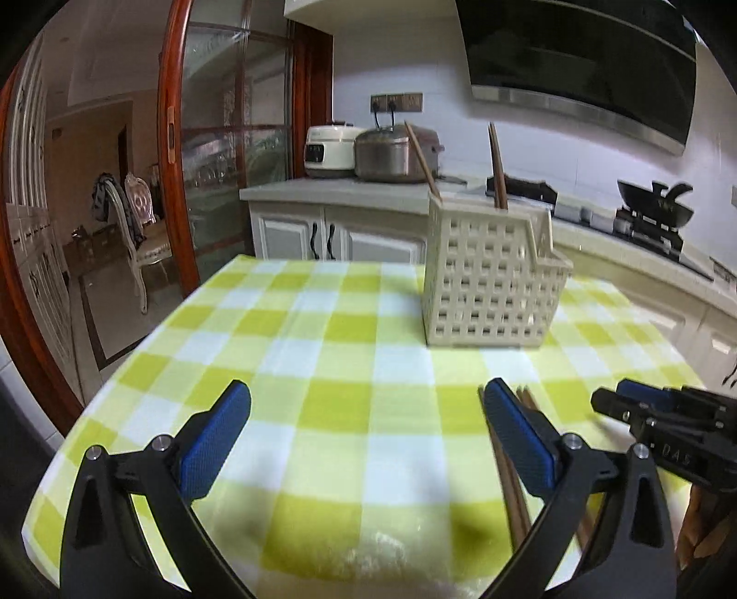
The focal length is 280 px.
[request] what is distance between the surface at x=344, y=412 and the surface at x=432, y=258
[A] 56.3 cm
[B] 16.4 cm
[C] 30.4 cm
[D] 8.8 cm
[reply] [B] 16.4 cm
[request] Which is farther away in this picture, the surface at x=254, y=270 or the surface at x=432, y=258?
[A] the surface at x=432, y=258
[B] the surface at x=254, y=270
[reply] [B] the surface at x=254, y=270
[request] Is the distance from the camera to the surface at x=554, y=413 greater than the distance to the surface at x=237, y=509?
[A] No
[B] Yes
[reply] [B] Yes
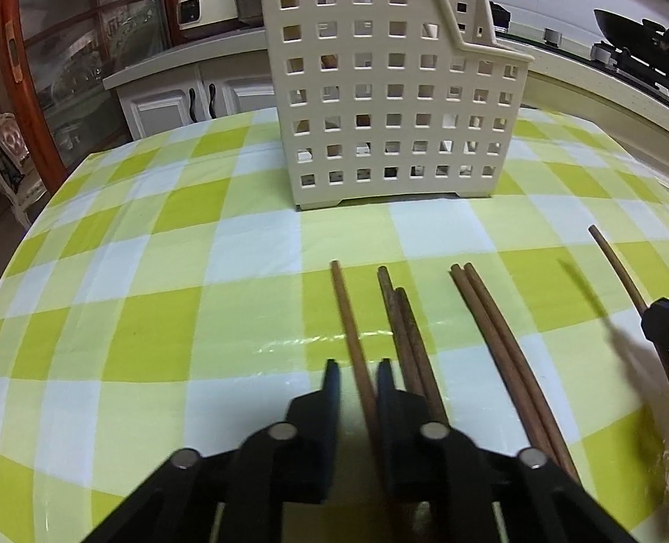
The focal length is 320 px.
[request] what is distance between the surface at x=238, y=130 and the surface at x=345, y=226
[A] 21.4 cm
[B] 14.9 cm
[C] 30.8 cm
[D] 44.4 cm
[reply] [A] 21.4 cm
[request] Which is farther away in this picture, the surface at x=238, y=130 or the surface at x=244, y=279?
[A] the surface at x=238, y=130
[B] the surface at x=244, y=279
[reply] [A] the surface at x=238, y=130
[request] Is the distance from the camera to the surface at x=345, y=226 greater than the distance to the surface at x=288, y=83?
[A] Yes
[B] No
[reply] [A] Yes
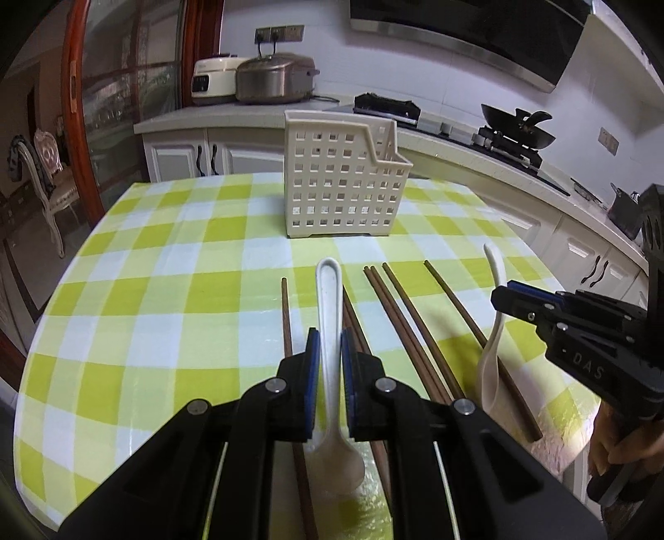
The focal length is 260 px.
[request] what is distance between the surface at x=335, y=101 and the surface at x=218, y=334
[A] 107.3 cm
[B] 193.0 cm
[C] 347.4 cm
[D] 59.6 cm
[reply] [A] 107.3 cm
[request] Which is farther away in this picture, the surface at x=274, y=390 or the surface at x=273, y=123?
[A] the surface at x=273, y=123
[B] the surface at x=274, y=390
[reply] [A] the surface at x=273, y=123
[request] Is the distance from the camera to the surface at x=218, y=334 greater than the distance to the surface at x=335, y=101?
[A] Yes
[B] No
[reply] [B] No
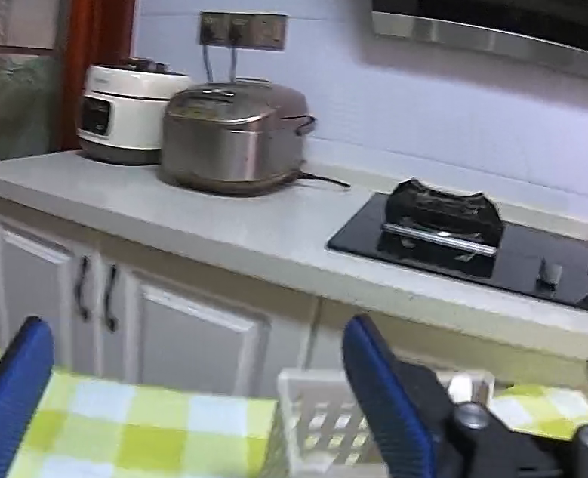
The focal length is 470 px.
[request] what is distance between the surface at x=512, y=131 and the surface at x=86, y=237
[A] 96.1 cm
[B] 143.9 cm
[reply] [A] 96.1 cm
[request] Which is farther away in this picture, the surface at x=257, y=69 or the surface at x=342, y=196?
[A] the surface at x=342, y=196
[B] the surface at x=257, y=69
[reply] [B] the surface at x=257, y=69
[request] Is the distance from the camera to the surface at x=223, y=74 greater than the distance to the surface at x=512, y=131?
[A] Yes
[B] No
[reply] [A] Yes
